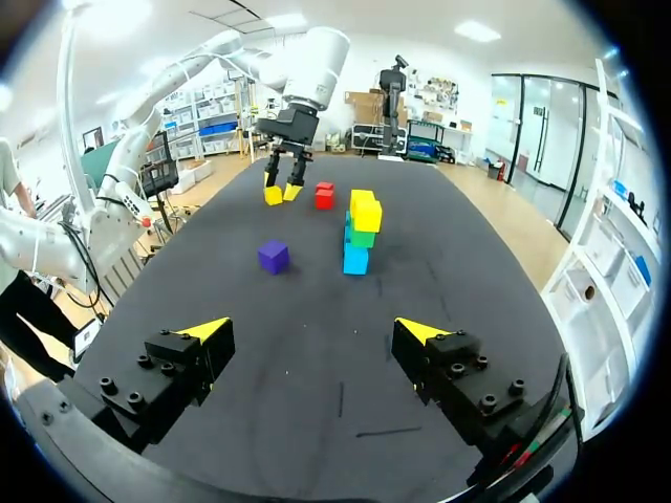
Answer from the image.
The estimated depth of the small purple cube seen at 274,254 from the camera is 28 centimeters.
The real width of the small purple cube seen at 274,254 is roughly 4 centimeters.
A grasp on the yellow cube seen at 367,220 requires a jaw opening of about 4 centimeters.
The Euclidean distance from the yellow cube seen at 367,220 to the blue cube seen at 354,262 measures 6 centimeters.
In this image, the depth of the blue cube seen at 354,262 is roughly 29 centimeters.
